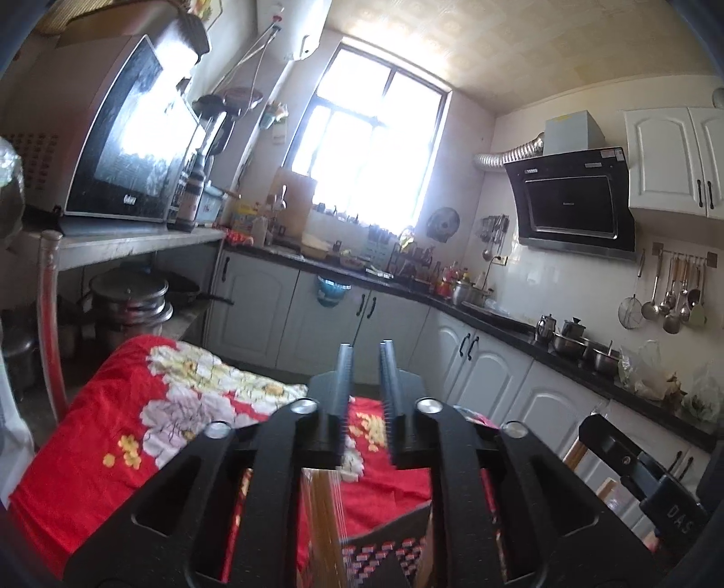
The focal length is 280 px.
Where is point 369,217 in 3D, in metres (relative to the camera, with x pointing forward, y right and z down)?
(2.115, 0.067, -0.550)

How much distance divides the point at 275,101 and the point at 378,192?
1084 mm

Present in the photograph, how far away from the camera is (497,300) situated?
185.1cm

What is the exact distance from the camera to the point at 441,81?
1990 mm

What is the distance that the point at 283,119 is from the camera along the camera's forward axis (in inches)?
64.95

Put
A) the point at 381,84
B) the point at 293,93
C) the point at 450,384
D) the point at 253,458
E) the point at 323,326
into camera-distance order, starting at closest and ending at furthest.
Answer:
1. the point at 253,458
2. the point at 450,384
3. the point at 323,326
4. the point at 293,93
5. the point at 381,84

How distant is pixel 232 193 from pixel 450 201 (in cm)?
175.0

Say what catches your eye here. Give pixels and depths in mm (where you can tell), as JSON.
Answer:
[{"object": "range hood", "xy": [570, 199], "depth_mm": 1193}, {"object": "dark perforated utensil basket", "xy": [389, 543]}, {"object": "dark counter", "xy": [475, 312], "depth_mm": 1412}, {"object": "red floral cloth", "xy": [150, 421], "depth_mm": 249}]

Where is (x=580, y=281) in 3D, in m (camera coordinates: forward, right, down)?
(1.241, 1.263, -0.044)

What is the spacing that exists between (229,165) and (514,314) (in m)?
2.04

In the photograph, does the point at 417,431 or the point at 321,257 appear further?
the point at 321,257

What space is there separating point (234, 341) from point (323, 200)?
120.3 centimetres

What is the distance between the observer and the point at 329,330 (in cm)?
152.6

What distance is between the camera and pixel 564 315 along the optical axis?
1.30m

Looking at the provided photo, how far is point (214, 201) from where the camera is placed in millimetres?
1045

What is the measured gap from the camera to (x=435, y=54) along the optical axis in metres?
1.66

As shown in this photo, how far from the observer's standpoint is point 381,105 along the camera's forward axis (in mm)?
2015

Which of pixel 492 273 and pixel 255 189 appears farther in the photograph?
pixel 492 273
